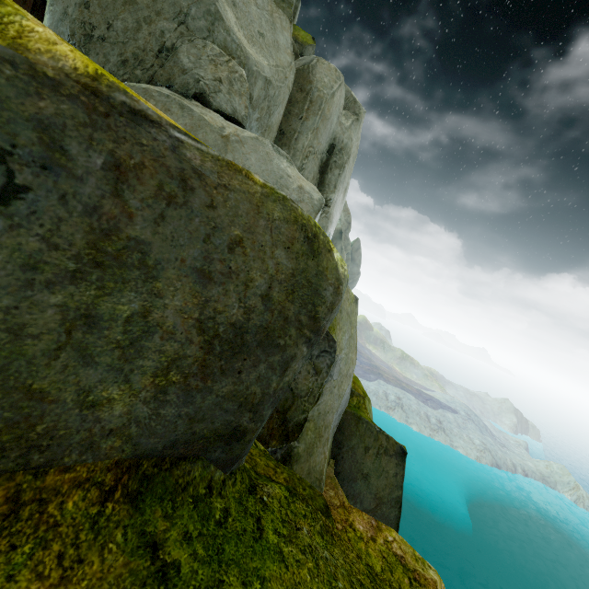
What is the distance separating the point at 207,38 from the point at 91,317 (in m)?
7.28

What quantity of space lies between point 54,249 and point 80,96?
41 centimetres

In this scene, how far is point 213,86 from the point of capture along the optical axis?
215 inches

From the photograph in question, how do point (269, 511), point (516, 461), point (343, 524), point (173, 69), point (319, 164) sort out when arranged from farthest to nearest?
point (516, 461), point (319, 164), point (343, 524), point (173, 69), point (269, 511)

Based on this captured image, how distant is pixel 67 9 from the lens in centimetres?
605

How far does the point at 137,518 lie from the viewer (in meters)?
0.84

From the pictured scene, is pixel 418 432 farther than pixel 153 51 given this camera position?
Yes

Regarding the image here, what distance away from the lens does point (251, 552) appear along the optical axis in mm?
982

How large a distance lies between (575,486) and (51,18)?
248 ft

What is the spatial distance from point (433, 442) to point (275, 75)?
5296 cm

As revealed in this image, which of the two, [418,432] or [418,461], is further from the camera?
[418,432]

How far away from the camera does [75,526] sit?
0.74m

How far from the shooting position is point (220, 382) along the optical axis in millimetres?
1050

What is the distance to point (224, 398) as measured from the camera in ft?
3.45

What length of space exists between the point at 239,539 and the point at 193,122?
19.0 ft

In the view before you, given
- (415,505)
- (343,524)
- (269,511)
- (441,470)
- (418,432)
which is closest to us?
(269,511)

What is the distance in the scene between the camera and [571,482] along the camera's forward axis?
48.6m

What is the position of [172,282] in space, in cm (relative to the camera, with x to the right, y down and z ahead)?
(-40, -4, 96)

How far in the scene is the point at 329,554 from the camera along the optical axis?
1267 mm

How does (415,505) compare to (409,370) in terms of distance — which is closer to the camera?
(415,505)

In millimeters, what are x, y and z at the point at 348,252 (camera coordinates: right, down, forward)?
(12031, -9358, 65812)

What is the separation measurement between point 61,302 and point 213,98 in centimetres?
604

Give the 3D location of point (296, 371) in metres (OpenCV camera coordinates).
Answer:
(0.01, 0.33, 1.26)
